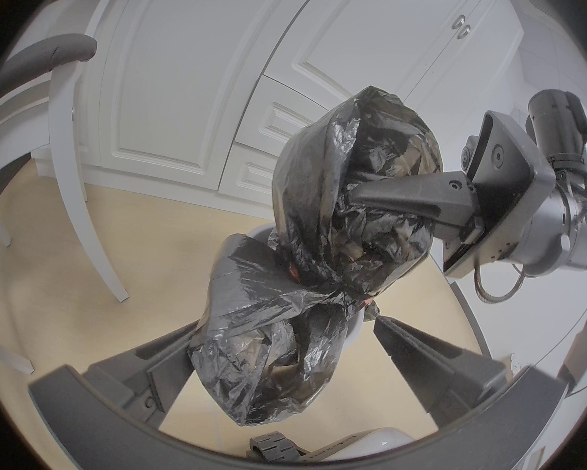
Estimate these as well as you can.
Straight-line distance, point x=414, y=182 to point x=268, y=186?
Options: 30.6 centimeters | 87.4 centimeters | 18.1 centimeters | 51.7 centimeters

51.7 centimeters

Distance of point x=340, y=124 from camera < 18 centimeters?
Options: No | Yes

Yes

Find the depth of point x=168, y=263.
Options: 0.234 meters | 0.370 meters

0.370 meters

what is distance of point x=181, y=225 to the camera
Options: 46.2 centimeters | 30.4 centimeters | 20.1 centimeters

46.2 centimeters

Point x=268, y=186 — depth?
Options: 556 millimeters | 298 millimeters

556 millimeters

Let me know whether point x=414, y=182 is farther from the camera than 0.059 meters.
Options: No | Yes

Yes

